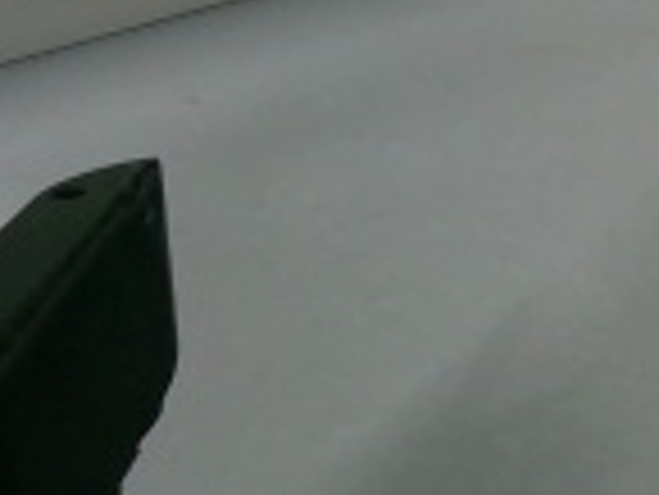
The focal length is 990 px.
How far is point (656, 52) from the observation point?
167mm

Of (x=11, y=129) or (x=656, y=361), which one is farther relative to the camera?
(x=11, y=129)

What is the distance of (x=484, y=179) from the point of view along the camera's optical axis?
0.162m

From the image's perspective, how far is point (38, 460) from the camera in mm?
74

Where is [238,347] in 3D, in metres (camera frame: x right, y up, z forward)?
(-0.013, -0.015, 0.157)

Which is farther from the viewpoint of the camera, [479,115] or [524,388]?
[479,115]

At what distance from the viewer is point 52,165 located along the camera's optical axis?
17.6 cm

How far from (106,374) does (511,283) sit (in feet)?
0.274

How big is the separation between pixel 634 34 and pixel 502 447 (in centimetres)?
7.7

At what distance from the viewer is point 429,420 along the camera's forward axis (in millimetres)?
147

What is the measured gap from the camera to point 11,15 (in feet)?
0.564

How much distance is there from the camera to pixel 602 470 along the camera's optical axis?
14.0 cm

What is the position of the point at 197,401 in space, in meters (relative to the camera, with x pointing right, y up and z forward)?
(-0.019, -0.023, 0.154)

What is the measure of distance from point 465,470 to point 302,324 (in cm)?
3.4

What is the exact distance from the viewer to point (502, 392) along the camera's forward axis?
147mm

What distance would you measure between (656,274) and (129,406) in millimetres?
92

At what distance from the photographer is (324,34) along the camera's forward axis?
0.179 metres

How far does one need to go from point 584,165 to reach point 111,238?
97 millimetres

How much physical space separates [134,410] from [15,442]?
0.062 ft

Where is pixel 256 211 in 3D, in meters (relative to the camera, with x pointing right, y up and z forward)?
(-0.012, 0.006, 0.166)
